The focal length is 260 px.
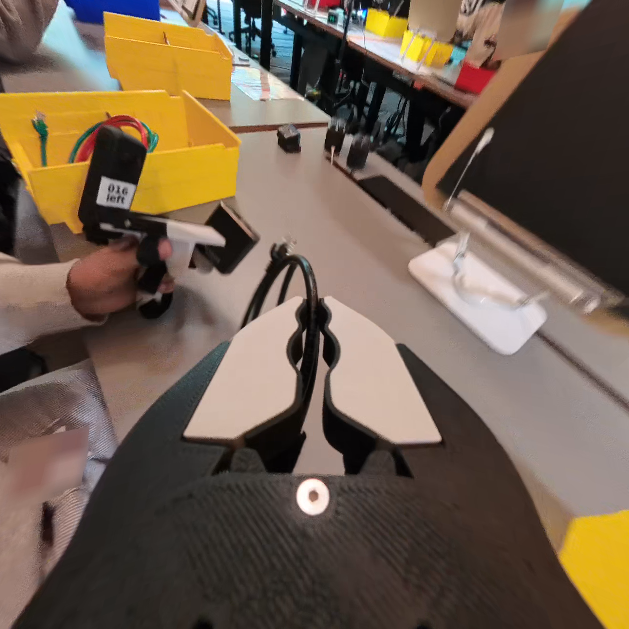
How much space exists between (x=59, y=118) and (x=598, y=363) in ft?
3.187

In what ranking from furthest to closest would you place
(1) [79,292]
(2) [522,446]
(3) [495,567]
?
(2) [522,446] → (1) [79,292] → (3) [495,567]

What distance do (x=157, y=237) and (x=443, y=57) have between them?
8.224ft

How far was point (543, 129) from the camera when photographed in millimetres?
307

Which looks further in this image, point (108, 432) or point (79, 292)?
point (108, 432)

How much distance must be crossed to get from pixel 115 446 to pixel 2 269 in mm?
233

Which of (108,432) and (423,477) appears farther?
(108,432)

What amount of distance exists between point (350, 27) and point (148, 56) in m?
2.172

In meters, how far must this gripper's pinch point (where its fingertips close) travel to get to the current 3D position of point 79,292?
0.278

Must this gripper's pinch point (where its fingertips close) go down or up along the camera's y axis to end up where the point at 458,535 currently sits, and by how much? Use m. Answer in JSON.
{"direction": "down", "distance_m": 0.045}

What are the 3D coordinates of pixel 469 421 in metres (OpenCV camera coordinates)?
(0.041, 0.028, 0.070)

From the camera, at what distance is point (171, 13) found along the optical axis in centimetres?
119.1

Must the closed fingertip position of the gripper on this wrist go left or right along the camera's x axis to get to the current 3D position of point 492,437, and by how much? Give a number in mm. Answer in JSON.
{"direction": "right", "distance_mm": 45}

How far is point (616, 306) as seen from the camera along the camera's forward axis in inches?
11.32

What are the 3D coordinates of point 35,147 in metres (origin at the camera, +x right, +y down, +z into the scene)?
(-0.454, -0.271, 0.430)

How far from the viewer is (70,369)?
15.34 inches

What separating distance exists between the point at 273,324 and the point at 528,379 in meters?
0.452

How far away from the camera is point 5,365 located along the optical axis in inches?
34.17

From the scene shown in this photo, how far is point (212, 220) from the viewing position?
27.8 cm

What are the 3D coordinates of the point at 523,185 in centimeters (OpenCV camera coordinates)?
(25.5, -15.7, 32.2)

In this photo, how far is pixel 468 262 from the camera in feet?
1.730

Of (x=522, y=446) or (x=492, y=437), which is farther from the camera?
(x=522, y=446)

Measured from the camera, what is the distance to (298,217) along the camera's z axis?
52.0 centimetres

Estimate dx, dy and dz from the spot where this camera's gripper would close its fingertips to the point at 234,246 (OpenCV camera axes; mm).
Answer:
(-85, -65, 135)

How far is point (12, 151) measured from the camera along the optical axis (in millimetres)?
392

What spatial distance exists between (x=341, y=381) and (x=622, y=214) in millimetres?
390

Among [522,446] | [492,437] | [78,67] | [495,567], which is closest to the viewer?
[495,567]
